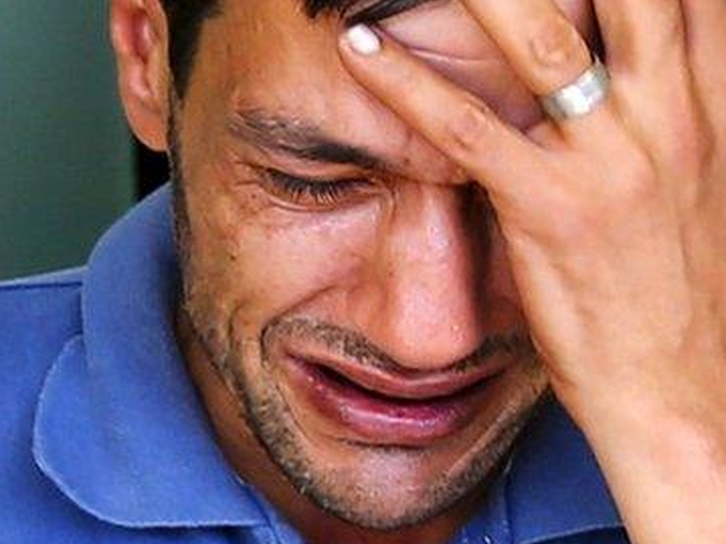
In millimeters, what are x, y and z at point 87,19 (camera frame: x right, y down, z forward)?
(-1150, -1057, 10311)

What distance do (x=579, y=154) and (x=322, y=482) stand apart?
0.77 feet

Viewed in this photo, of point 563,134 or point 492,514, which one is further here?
point 492,514

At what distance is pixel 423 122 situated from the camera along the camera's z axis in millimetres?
1129

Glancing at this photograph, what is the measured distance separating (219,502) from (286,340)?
112 mm

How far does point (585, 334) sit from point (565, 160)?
84 mm

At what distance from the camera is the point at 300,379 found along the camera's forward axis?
4.10 ft

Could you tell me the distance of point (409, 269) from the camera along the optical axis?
1195 mm

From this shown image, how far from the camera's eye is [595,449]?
1.15 meters

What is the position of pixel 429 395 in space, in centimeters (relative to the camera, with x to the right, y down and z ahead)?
(3, 6, 122)

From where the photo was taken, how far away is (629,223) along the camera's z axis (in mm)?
1115

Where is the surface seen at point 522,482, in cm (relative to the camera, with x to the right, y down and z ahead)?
(9, 11, 135)

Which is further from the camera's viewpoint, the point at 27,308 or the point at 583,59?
the point at 27,308

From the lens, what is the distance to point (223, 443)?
1.40 meters

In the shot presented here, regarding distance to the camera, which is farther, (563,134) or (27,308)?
(27,308)

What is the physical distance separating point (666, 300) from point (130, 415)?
1.18 ft

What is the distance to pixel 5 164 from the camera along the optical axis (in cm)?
1035

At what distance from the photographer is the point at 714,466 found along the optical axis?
3.72 ft

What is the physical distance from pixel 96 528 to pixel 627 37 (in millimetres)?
420

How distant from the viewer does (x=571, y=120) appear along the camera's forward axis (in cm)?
111

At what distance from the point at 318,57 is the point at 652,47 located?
176 millimetres
